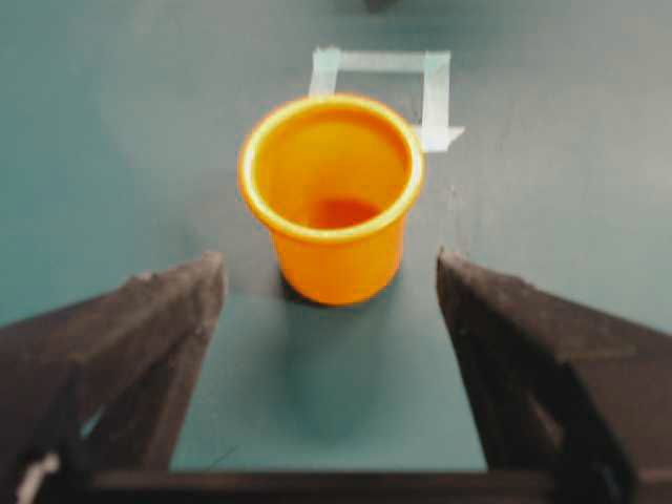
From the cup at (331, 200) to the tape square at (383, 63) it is 0.094m.
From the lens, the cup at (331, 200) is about 0.249m away.
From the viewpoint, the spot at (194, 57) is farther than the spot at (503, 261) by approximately 0.073m.
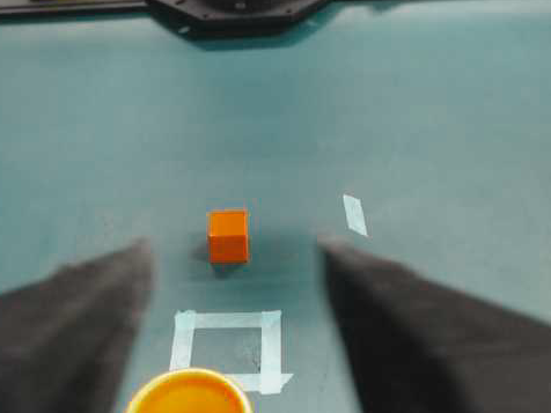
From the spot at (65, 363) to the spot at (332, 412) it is 0.296m.
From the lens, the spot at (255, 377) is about 0.401m away.
